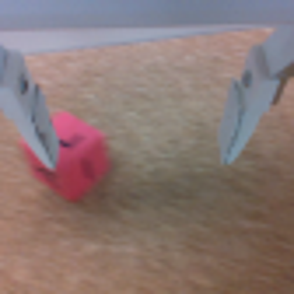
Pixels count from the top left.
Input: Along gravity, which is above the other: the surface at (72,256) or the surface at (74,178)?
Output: surface at (74,178)
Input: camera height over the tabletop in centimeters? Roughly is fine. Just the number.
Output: 20
